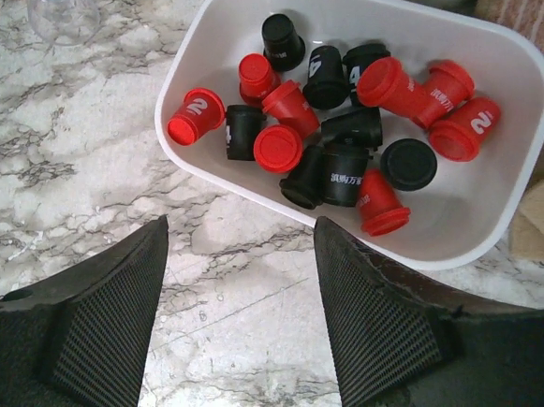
Question: which way should the gripper go, right or left, to line up with the red coffee capsule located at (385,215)?
Answer: right

Question: Would the gripper's fingertips need to travel more than 40 centimetres in a straight line to reach the white container located at (463,210)?
Answer: No

